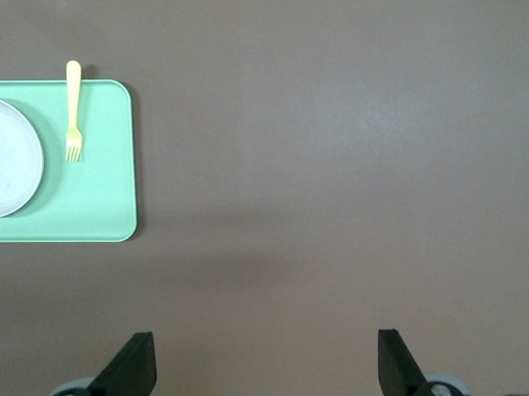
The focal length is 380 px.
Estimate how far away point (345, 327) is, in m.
0.648
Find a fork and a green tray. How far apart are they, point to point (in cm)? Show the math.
Fork: at (75, 72), depth ≈ 59.0 cm
Green tray: at (83, 201), depth ≈ 63.2 cm
Difference across the image ≈ 20.4 cm
Depth difference = 63.2 - 59.0 = 4.2 cm
Total distance = √(difference across the image² + depth difference²) = √(20.4² + 4.2²) = 20.8 cm
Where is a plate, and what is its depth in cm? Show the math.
Position in the image: (9, 152)
Opposite edges: (9, 104), (9, 214)
Apparent size = 214 - 104 = 110 px
True size ≈ 17.9 cm
Depth = focal length × true size / apparent size = 380 × 17.9 / 110 = 61.8 cm
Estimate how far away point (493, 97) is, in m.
0.606
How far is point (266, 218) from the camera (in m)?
0.632
